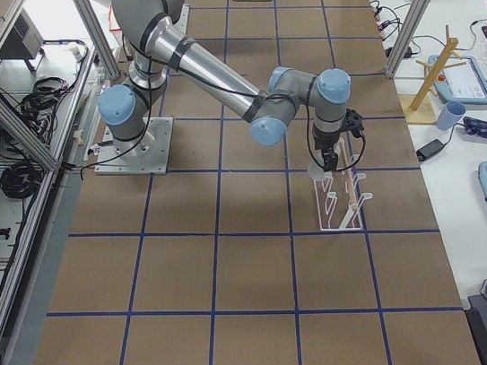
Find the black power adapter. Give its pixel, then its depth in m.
(436, 145), 1.299 m
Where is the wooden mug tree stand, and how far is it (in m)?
(420, 108), 1.400 m
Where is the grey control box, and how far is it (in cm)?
(23, 40), 219.3 cm
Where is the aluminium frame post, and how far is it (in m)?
(415, 18), 1.169 m
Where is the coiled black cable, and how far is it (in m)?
(21, 179), 1.946 m
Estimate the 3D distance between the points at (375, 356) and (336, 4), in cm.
158.0
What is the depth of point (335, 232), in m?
1.060
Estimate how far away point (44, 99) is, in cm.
221.0
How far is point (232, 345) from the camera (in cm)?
90.3
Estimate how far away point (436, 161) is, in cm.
128.3
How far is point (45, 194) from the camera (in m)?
1.908
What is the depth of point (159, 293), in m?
0.975
